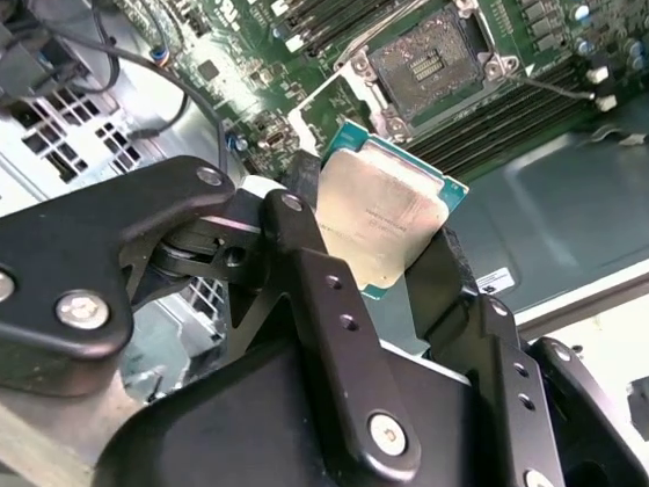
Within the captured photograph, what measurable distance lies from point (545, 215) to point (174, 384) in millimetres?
236

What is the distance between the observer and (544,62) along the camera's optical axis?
11.36 inches

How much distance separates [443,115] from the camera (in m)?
0.309

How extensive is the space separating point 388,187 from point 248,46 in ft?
0.655

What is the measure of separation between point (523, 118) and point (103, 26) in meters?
0.284

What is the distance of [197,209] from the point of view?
95mm

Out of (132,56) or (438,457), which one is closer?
(438,457)

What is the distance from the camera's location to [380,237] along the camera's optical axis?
0.486 ft

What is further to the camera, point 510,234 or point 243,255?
point 510,234

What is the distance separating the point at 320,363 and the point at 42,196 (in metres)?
0.255

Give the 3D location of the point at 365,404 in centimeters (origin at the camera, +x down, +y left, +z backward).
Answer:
(2.3, -0.6, -6.4)

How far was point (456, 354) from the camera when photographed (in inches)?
4.44

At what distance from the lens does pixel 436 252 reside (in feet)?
0.482

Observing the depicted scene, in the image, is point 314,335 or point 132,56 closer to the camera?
point 314,335

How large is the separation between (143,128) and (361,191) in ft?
0.830

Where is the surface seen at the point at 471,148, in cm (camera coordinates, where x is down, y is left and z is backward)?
(-6.6, -10.3, -31.9)

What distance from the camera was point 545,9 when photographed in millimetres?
272

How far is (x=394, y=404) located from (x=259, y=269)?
0.051 metres

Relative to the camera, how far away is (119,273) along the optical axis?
7.2 cm

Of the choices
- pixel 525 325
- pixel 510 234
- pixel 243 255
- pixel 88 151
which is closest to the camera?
pixel 243 255

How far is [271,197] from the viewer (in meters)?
0.110

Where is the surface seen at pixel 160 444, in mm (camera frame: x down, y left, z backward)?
(23, 19, -54)

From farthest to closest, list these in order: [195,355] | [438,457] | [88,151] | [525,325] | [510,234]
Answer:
[195,355]
[88,151]
[510,234]
[525,325]
[438,457]
